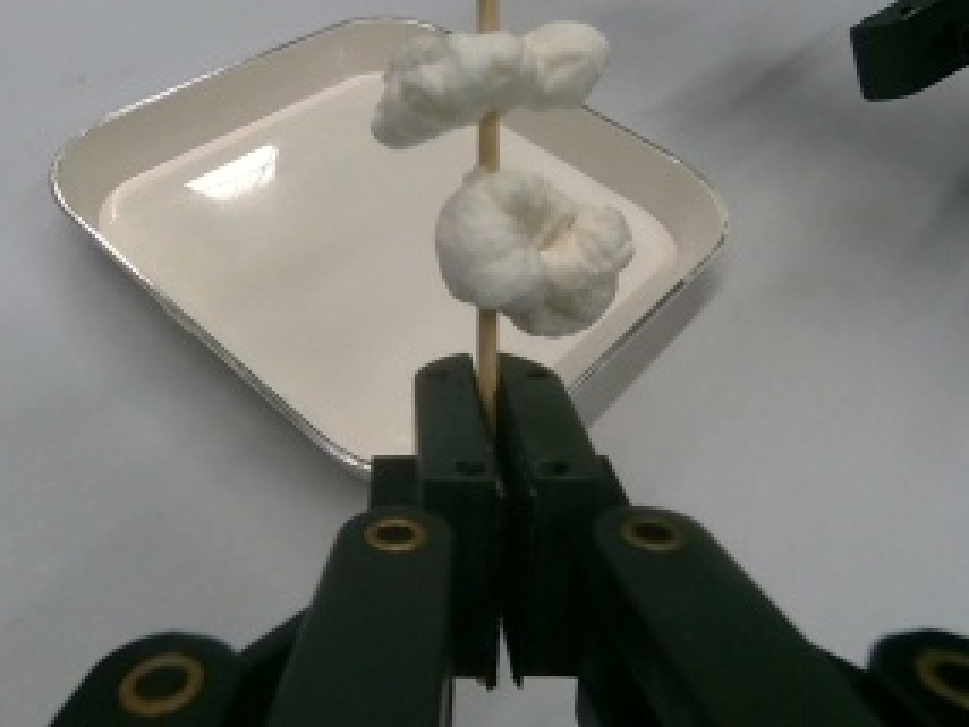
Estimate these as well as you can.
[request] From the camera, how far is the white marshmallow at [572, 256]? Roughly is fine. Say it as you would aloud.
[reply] Nine centimetres.
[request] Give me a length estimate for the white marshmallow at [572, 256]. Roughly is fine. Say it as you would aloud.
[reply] Two centimetres.
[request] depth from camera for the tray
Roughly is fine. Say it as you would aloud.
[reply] Twenty-two centimetres.
